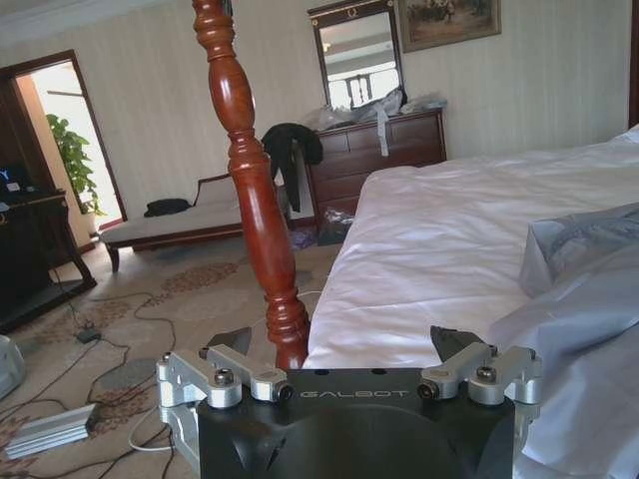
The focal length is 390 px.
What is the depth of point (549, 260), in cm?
48.3
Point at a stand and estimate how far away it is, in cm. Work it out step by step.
Location: (251, 170)
Endpoints: (235, 186), (271, 177)
Apparent span = √((271 − 235)² + (186 − 177)²) = 37 px
True span ≈ 7.7 cm
Distance from the camera = focal length × true span ÷ apparent span = 390 × 7.7 ÷ 37 = 81.2 cm
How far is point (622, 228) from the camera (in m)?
0.51
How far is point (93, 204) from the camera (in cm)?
546.7
